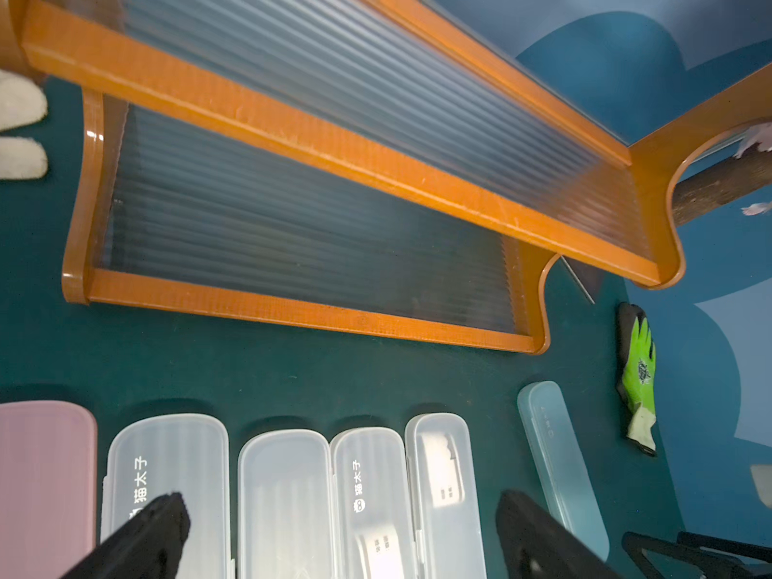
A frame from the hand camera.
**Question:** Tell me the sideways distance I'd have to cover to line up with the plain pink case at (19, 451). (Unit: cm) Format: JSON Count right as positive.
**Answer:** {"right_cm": -18.7}

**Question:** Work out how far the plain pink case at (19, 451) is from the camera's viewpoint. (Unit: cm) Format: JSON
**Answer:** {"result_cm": 18.6}

